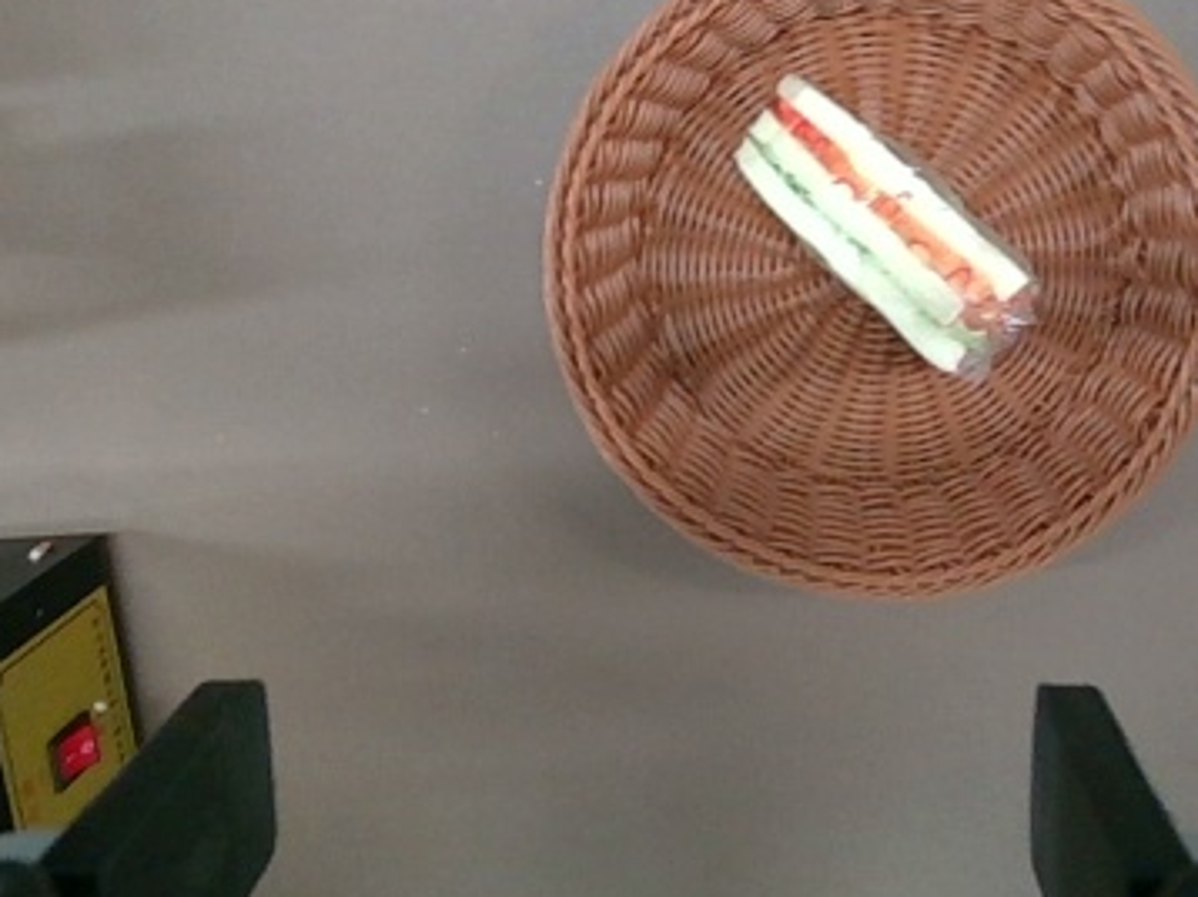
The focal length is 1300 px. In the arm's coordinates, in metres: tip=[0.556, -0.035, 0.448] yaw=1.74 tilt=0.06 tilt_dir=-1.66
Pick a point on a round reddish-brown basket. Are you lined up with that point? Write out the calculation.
Round reddish-brown basket: at (680, 410)
Going straight down, the gripper lands at: (782, 258)
Offset right in the picture: about -0.047 m
Offset up in the picture: about -0.070 m
Picture right, in the arm's axes = (cos(yaw), sin(yaw)) = (cos(1.74), sin(1.74)) = (-0.168, 0.986)
Picture up, in the arm's axes = (-sin(yaw), cos(yaw)) = (-0.986, -0.168)
Move = offset right * picture right + offset up * picture up = -0.047 * (-0.168, 0.986) + (-0.070) * (-0.986, -0.168) = (0.077, -0.035) m
New position = tip + move = (0.556, -0.035) + (0.077, -0.035) = (0.633, -0.070) m
Distance to move = sqrt(0.077^2 + (-0.035)^2) = 0.085 m
Lined up (within 0.02 m)? 0.085 >= 0.02, so no
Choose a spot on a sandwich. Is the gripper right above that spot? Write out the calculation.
Sandwich: at (885, 225)
Going straight down, the gripper lands at: (782, 258)
Offset right in the picture: about 0.043 m
Offset up in the picture: about 0.023 m
Picture right, in the arm's axes = (cos(yaw), sin(yaw)) = (cos(1.74), sin(1.74)) = (-0.168, 0.986)
Picture up, in the arm's axes = (-sin(yaw), cos(yaw)) = (-0.986, -0.168)
Move = offset right * picture right + offset up * picture up = 0.043 * (-0.168, 0.986) + 0.023 * (-0.986, -0.168) = (-0.030, 0.039) m
New position = tip + move = (0.556, -0.035) + (-0.030, 0.039) = (0.526, 0.004) m
Distance to move = sqrt((-0.030)^2 + 0.039^2) = 0.049 m
Lined up (within 0.02 m)? 0.049 >= 0.02, so no
